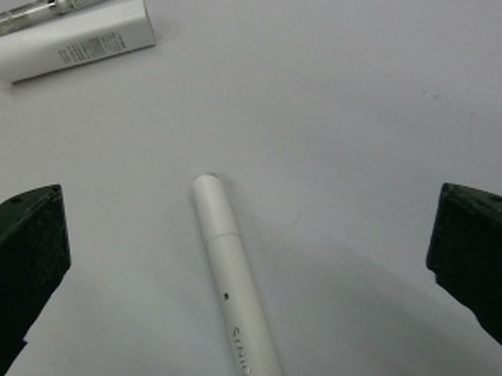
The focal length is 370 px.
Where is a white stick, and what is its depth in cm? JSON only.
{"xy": [236, 277], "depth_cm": 11.9}
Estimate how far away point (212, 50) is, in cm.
19.7
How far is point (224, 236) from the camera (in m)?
0.13
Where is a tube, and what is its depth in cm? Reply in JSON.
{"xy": [72, 38], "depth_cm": 19.5}
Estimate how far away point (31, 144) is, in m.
0.18
